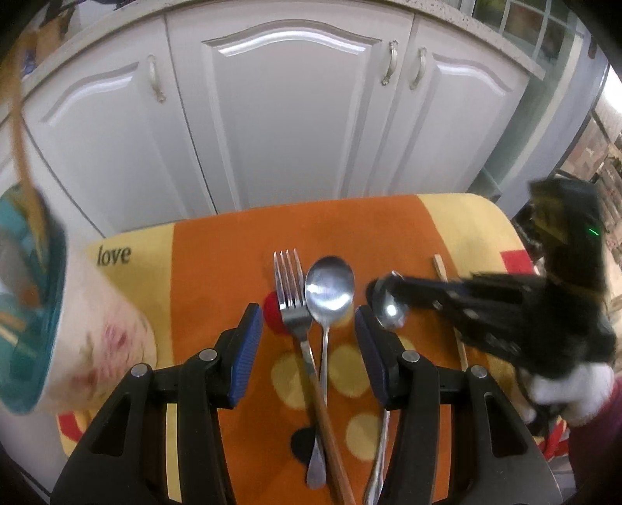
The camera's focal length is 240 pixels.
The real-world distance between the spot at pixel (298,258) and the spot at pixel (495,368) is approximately 0.215 m.
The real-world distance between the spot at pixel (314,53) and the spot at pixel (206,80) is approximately 0.204 m.
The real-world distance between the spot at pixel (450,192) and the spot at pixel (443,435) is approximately 0.842 m.
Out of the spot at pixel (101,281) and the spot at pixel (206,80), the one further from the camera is the spot at pixel (206,80).
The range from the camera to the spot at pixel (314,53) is 0.321 m.
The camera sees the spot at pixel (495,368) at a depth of 0.152 m.
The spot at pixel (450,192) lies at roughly 0.753 m from the camera.
